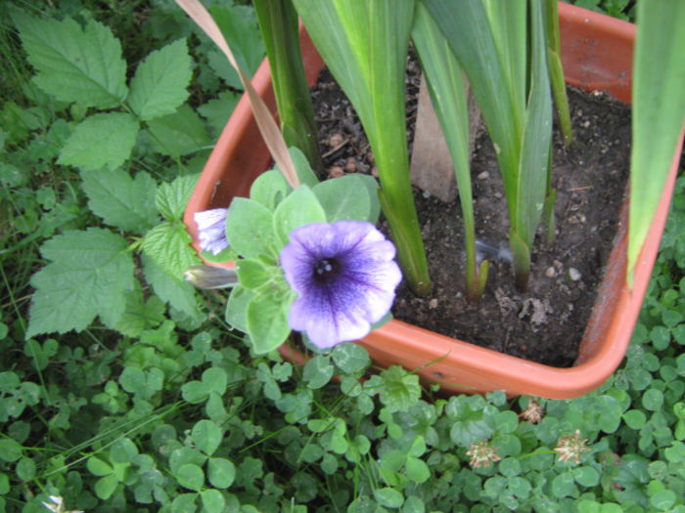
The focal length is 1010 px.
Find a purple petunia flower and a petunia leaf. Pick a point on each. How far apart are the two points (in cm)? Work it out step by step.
Purple petunia flower: at (339, 279), depth ≈ 47.7 cm
Petunia leaf: at (267, 321), depth ≈ 47.7 cm
Difference across the image ≈ 3.9 cm
Depth difference = 47.7 - 47.7 = 0.0 cm
Distance = sqrt(difference across the image^2 + depth difference^2) = sqrt(3.9^2 + 0.0^2) = 3.9 cm
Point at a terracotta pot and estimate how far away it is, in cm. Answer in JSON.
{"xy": [447, 355], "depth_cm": 57.1}
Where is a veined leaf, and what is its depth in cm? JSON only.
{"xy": [74, 60], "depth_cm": 69.3}
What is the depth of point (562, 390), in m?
0.562
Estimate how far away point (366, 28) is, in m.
0.475
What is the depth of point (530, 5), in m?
0.490
